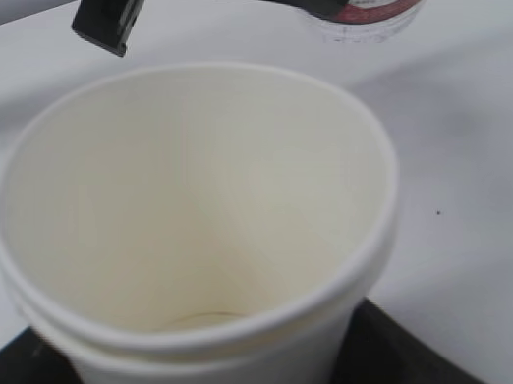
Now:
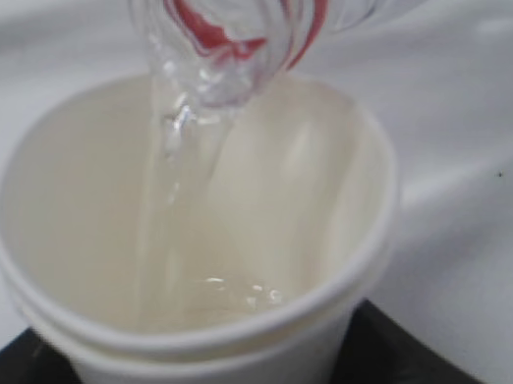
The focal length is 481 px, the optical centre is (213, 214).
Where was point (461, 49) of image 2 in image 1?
[399, 105]
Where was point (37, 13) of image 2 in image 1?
[19, 101]
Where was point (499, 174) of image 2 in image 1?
[439, 211]
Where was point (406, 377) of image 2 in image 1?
on the gripper
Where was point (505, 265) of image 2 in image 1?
[450, 293]
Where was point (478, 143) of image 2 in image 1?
[418, 186]
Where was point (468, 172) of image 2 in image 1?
[412, 212]
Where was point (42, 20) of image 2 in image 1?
[24, 107]
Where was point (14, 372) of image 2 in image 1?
on the gripper
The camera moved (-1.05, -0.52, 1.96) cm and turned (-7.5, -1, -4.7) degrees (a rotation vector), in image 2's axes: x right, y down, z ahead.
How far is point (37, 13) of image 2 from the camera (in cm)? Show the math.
Same point in image 1: (19, 101)
Lens distortion: small
Without the rotation = (19, 101) rotated by (7.5, 1, 4.7) degrees = (34, 17)
Parallax in y = 17 − 13 = 4 px, too small to triangulate
Estimated depth ≈ 42.1 cm
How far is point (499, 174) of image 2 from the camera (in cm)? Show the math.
Same point in image 1: (439, 211)
Lens distortion: small
Without the rotation = (439, 211) rotated by (7.5, 1, 4.7) degrees = (453, 167)
Parallax in x = 453 − 499 = -46 px
Pixels from centre = 453 − 213 = 240 px
Depth = (focal length × move right − pixels from centre × move ahead) ÷ parallax = (481 × (-1.05) − 240 × 1.96) ÷ (-46) = (-505.05 − 470.4) ÷ (-46) = -975.45 ÷ (-46) = 21.2 cm
